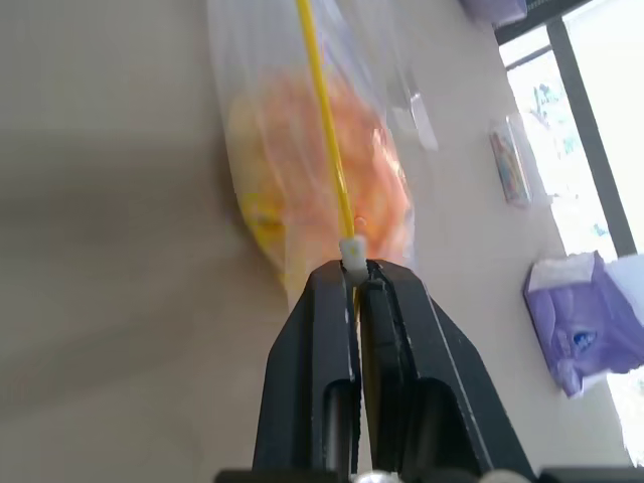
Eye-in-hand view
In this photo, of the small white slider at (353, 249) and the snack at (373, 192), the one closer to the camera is the small white slider.
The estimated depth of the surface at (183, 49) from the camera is 0.149 m.
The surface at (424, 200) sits 0.273 m from the camera.
